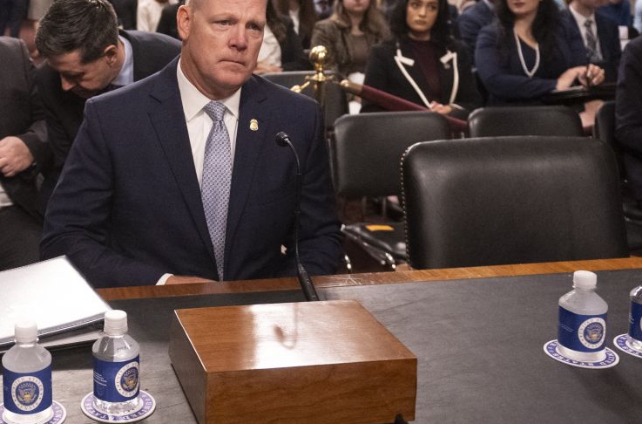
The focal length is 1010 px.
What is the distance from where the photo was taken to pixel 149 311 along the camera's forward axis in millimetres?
1647

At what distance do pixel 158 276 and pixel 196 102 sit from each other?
1.34 feet

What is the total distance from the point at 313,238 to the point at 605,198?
0.67 meters

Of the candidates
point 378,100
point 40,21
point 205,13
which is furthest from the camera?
point 378,100

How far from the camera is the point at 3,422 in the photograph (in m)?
1.22

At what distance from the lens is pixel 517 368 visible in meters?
1.43

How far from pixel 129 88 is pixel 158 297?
0.65 meters

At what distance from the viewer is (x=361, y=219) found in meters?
5.14

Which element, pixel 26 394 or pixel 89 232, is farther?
pixel 89 232

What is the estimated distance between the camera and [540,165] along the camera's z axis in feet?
7.49

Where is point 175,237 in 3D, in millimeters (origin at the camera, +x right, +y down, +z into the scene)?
(-310, 55, 2141)

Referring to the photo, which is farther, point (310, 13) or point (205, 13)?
point (310, 13)

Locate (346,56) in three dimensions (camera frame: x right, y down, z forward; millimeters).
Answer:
(132, -816, 5298)

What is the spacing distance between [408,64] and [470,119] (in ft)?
4.01

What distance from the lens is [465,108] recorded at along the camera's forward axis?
15.1 feet

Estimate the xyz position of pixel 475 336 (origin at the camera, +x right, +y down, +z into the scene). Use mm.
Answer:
(238, 192, 1556)

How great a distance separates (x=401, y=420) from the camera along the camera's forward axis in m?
1.22

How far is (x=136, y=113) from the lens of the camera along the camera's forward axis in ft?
7.05

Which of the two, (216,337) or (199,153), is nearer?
(216,337)

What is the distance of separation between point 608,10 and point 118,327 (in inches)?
311

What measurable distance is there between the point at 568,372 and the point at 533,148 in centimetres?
97

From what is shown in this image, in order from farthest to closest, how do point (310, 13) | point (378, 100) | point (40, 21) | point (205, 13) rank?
point (310, 13) > point (378, 100) > point (40, 21) > point (205, 13)

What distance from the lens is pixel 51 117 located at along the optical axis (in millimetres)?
3213
